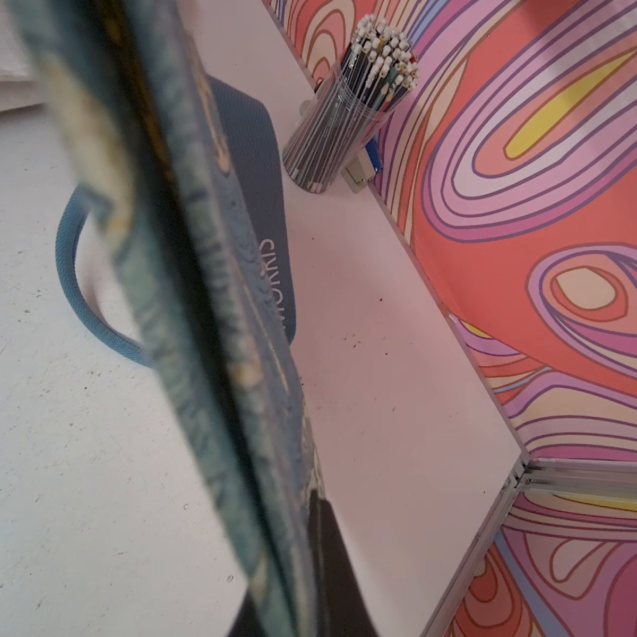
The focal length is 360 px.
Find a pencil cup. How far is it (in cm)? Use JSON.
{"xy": [339, 125], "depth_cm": 41.9}
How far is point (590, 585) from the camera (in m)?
0.43
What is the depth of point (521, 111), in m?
0.43
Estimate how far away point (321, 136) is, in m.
0.44
